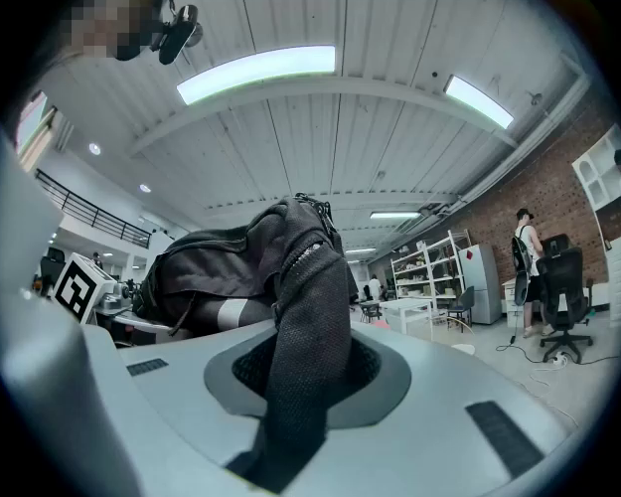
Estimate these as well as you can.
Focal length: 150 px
Operator: i need the depth for the surface at [366, 231]
I need it in m.
Robot: about 4.73 meters
Operator: i need the depth for the surface at [338, 165]
I need it in m.
Robot: about 2.10 meters
Operator: i need the depth for the surface at [321, 177]
I need it in m.
Robot: about 2.34 meters
Operator: i need the depth for the surface at [445, 188]
I need it in m.
Robot: about 2.52 meters
Operator: i need the depth for the surface at [289, 121]
I need it in m.
Robot: about 1.38 meters
